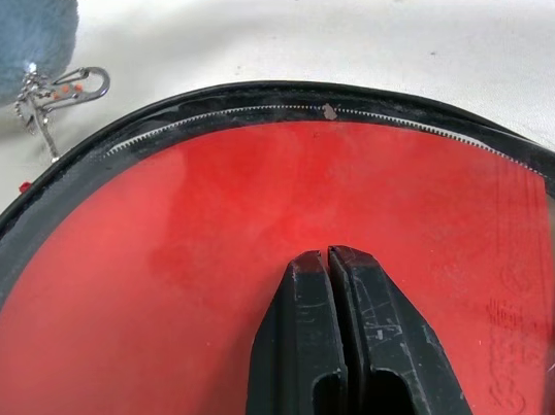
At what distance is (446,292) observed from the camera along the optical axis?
0.324ft

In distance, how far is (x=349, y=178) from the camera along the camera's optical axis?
0.12 meters

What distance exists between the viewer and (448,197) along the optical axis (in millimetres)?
116

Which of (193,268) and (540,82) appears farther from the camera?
(540,82)

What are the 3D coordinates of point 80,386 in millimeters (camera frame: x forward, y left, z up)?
(93, 45, -42)

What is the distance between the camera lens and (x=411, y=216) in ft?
0.37

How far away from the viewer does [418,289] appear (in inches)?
3.93

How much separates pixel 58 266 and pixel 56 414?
0.123 ft

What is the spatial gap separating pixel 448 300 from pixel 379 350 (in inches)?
1.70

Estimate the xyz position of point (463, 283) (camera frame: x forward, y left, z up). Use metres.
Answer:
(0.100, -0.047, -0.019)

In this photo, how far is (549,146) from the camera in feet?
0.47

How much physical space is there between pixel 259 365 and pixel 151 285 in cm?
5.0

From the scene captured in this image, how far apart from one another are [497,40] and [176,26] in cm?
15.1

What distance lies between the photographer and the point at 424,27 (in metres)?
0.19

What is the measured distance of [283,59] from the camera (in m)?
0.19

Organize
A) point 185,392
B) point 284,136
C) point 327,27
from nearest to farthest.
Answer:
point 185,392, point 284,136, point 327,27

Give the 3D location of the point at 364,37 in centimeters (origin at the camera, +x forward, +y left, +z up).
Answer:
(19.0, -4.1, 7.9)

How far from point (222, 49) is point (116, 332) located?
0.14 metres

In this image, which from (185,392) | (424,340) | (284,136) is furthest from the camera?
(284,136)

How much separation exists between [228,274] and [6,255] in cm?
6.1

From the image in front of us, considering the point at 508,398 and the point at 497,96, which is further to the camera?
the point at 497,96

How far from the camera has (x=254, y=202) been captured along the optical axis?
0.12m

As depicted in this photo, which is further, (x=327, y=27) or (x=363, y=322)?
(x=327, y=27)
